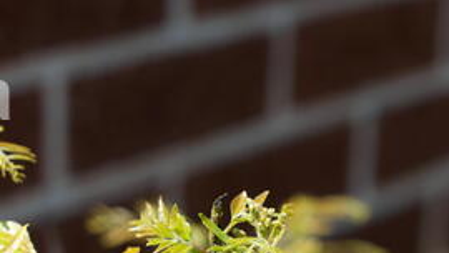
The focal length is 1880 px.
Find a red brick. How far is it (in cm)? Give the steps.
Pixel: (165, 102)
Edge pixels: (70, 132), (263, 69)
Span in the image = sqrt((263 - 70)^2 + (132 - 69)^2) = 203 px
True span ≈ 21.7 cm
Distance = focal length * true span / span in the image = 1880 * 21.7 / 203 = 201.0 cm
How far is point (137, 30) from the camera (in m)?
1.935
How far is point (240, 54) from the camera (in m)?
2.133
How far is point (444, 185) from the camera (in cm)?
265.6
